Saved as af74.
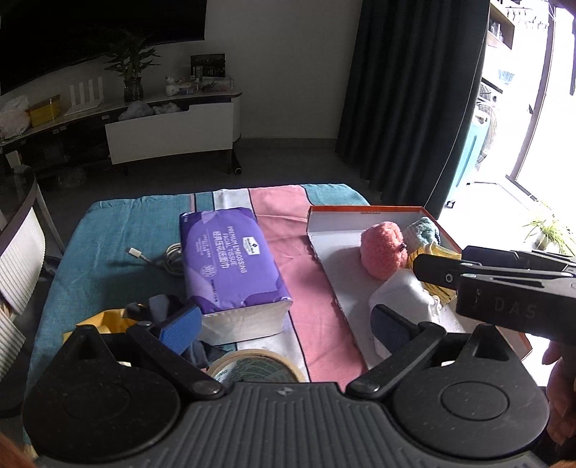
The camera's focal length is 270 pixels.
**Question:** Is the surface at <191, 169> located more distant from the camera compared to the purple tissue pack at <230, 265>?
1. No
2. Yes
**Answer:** 2

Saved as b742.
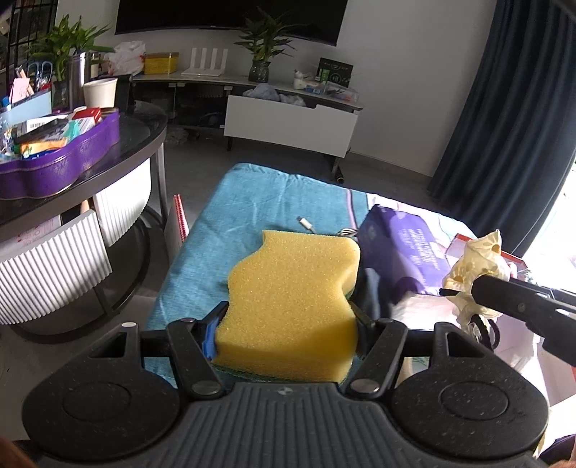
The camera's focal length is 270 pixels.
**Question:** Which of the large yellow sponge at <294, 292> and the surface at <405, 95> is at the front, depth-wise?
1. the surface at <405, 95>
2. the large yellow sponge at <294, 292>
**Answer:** 2

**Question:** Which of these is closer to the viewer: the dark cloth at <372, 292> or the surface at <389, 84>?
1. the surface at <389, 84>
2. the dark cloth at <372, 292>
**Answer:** 2

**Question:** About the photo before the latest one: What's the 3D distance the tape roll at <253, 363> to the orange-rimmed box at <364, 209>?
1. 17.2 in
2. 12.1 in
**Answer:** 2

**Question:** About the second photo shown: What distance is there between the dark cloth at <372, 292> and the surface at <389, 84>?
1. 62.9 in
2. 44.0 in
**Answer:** 1

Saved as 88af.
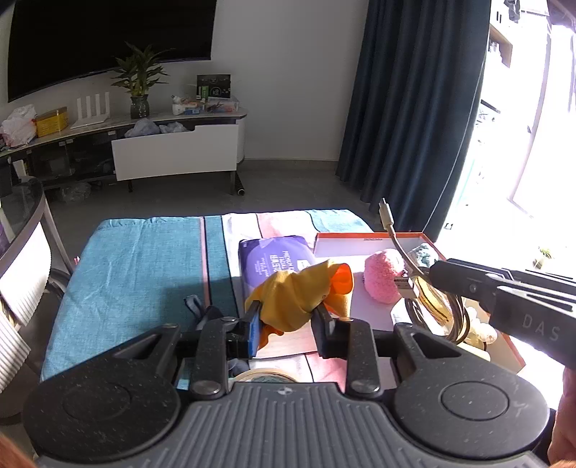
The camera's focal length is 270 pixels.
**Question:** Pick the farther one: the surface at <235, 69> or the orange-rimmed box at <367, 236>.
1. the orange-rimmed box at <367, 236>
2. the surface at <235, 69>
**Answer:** 2

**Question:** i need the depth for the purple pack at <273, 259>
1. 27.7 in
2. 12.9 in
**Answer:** 2

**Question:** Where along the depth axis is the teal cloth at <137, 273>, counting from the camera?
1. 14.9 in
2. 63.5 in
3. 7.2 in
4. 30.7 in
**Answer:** 1

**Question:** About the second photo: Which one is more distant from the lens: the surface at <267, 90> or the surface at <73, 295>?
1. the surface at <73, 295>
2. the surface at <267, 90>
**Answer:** 2

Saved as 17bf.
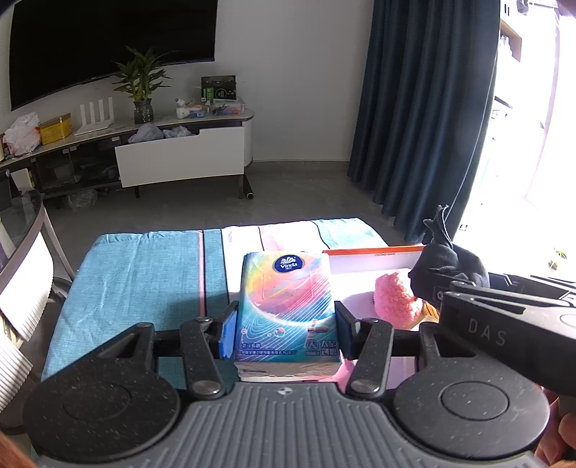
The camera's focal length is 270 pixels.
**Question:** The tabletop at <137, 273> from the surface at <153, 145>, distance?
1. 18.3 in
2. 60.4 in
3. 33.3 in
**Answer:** 3

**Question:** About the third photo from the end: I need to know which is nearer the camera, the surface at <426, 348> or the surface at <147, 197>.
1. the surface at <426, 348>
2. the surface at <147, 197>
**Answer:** 1

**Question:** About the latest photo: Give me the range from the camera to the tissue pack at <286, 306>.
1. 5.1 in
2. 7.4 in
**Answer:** 1

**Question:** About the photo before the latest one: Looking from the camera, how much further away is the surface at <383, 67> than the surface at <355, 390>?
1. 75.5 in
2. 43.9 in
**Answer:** 2

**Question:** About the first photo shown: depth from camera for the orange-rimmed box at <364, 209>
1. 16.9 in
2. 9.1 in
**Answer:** 1

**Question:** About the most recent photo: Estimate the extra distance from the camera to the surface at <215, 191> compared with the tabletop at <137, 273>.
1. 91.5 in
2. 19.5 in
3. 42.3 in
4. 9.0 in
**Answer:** 3

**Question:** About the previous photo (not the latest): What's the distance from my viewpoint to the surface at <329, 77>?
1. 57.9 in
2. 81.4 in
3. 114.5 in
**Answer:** 1

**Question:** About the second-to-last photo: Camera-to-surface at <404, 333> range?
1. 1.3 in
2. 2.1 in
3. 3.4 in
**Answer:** 3

